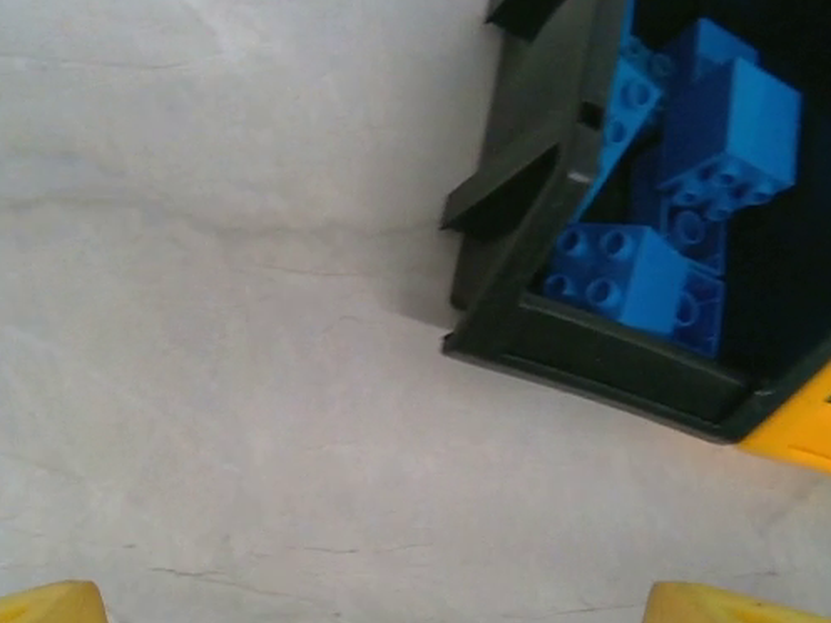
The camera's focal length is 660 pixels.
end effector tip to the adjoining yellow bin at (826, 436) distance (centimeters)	22.2
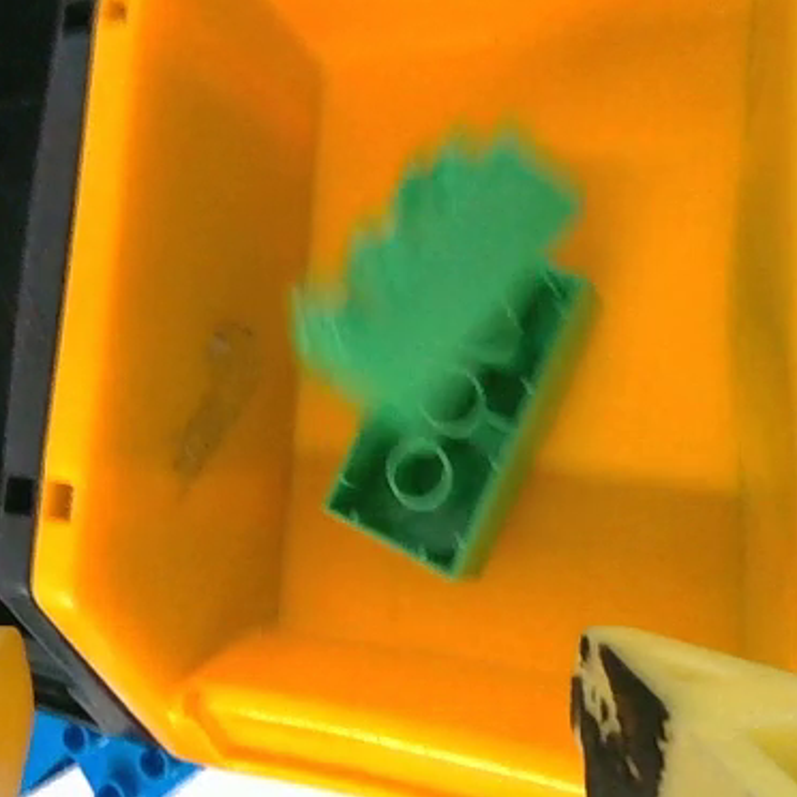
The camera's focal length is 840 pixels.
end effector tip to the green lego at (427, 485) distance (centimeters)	8.4
